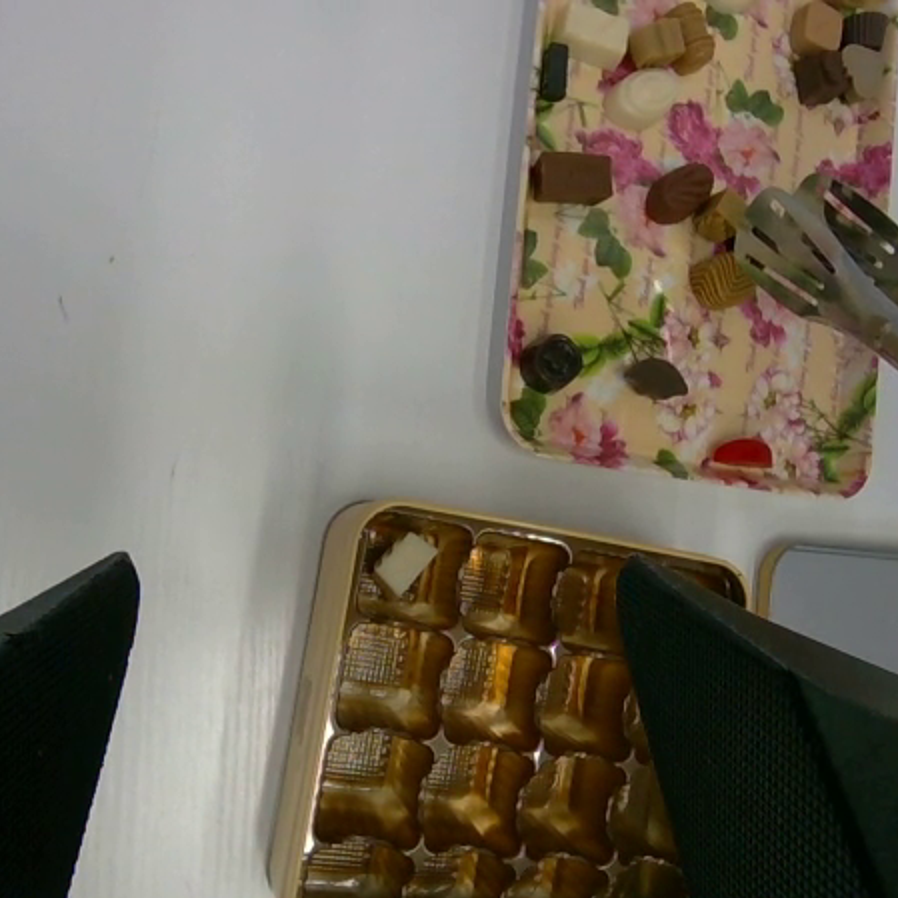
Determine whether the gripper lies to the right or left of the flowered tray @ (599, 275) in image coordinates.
Left.

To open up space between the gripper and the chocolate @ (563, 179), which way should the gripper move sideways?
Left.

